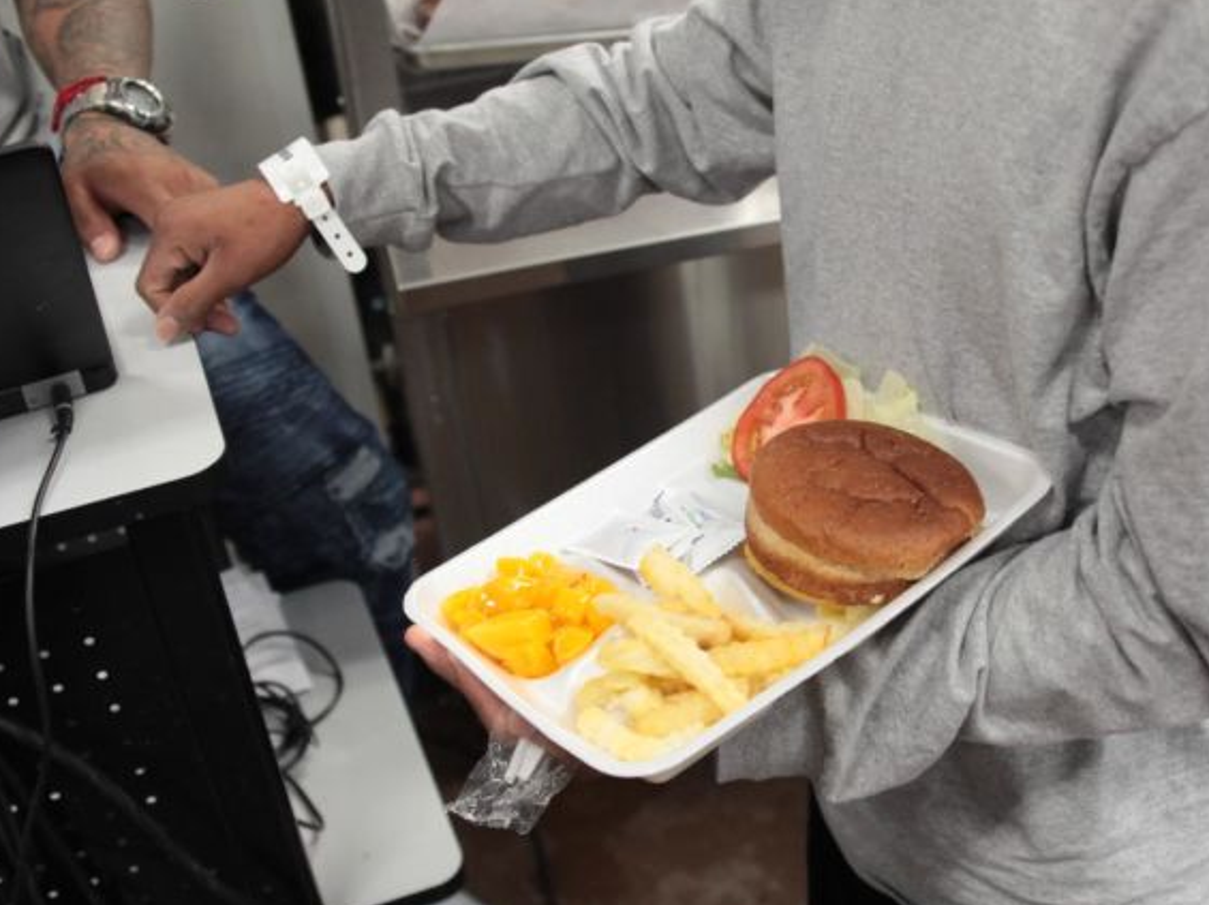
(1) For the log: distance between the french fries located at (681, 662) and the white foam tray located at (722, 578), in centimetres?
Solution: Roughly 7.5 cm.
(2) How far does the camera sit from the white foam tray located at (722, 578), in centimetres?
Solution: Depth: 69.5 cm.
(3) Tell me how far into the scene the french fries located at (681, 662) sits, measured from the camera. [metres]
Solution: I'd estimate 0.628 m.
